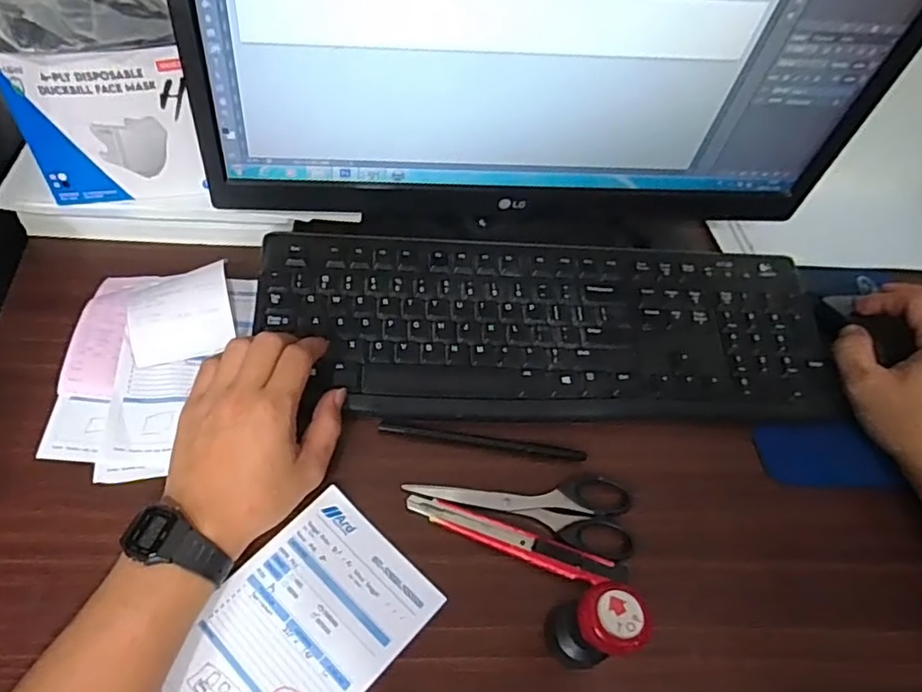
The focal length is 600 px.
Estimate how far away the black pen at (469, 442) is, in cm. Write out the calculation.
Edge pixels: (377, 425), (587, 458)
Actual size parallel to the image plane ~ 15.4 cm
Apparent size = sqrt((587 - 377)**2 + (458 - 425)**2) = 213 px
Distance from the camera = focal length * actual size / apparent size = 600 * 15.4 / 213 = 43.4 cm
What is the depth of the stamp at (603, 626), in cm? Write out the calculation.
Edge pixels: (547, 643), (645, 606)
Actual size parallel to the image plane ~ 5.9 cm
Apparent size = sqrt((645 - 547)**2 + (643 - 606)**2) = 105 px
Distance from the camera = focal length * actual size / apparent size = 600 * 5.9 / 105 = 33.7 cm
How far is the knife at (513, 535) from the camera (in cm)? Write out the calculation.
Edge pixels: (406, 500), (619, 580)
Actual size parallel to the image plane ~ 14.9 cm
Apparent size = sqrt((619 - 406)**2 + (580 - 500)**2) = 228 px
Distance from the camera = focal length * actual size / apparent size = 600 * 14.9 / 228 = 39.2 cm
